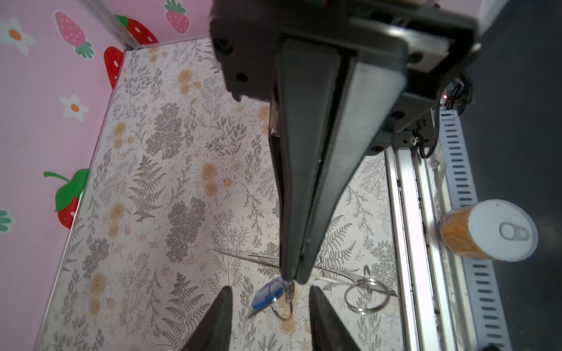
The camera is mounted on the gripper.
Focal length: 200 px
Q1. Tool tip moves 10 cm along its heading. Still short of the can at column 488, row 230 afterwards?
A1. Yes

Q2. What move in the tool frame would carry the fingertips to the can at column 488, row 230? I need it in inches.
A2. It's 12 in to the right, 3 in down and 6 in forward.

